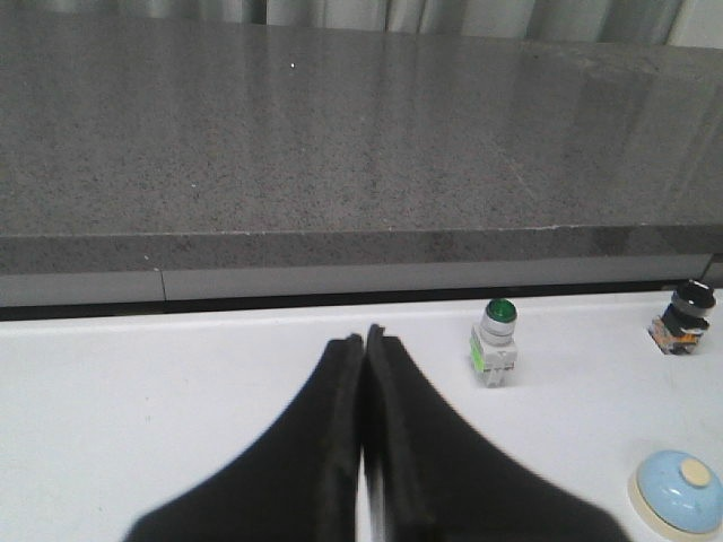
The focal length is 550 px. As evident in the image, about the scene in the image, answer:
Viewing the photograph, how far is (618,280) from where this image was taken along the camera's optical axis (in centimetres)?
61.3

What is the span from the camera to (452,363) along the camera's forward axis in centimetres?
51.5

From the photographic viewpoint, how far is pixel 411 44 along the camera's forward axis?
3.221 ft

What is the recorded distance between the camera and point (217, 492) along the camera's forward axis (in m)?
0.06

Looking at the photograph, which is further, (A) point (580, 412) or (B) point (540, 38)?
(B) point (540, 38)

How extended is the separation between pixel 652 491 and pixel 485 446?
1.336 ft

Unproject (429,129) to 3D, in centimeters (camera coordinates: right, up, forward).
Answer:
(8.5, 14.7, 69.9)

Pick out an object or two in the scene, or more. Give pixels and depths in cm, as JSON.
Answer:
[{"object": "black-knob switch", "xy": [682, 318], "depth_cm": 52.7}]

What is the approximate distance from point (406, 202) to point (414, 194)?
2.0 centimetres

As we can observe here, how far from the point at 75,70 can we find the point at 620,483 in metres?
0.78

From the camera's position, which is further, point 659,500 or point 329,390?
point 659,500

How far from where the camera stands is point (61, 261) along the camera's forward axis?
0.47 m

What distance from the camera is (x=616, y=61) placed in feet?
3.29

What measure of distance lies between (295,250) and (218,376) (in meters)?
0.13

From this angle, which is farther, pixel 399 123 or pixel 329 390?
pixel 399 123

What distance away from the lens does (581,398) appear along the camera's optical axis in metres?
0.49

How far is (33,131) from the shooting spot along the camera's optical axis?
1.957 ft

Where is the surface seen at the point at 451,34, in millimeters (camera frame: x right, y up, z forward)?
(171, 407, 1071)
